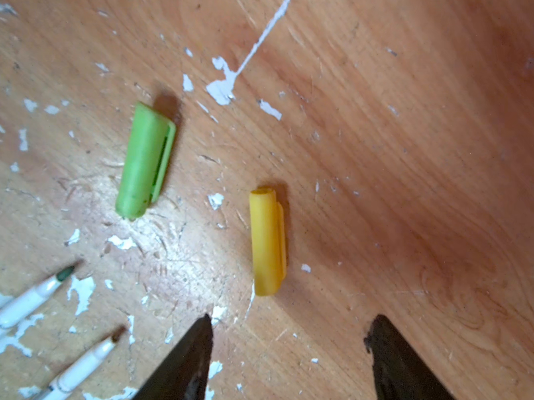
For alignment with the yellow cap at (267,213), how should the TCP move across and up or down in its own frame? Use a full sentence. Answer: The sideways and vertical offset from the gripper's axis to the yellow cap at (267,213) is 0.9 cm left and 2.6 cm up.
How far is the green pen cap at (153,132) from the end of the gripper fingers? Use a full sentence. Answer: The distance separating the green pen cap at (153,132) from the fingertips is 8.4 cm.
How far does the hand need to go straight ahead to be even with the yellow cap at (267,213)? Use a full sentence. Answer: Projected onto the approach axis, the distance from the fingertips to the yellow cap at (267,213) comes to 3.0 cm.
